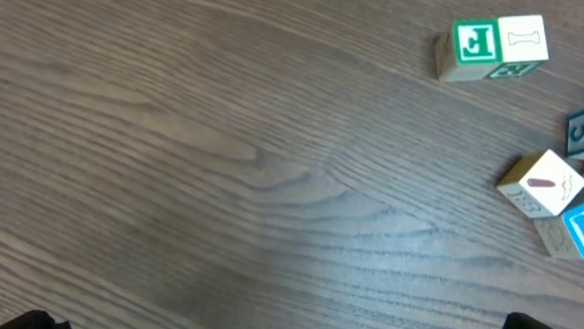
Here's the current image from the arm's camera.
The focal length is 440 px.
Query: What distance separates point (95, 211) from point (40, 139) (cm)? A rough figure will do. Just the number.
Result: 7
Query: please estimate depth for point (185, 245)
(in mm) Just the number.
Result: 286
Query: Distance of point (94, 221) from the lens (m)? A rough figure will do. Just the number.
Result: 0.29
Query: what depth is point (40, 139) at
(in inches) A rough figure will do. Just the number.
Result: 12
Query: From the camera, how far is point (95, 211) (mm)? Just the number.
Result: 287
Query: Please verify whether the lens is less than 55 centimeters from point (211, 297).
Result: yep
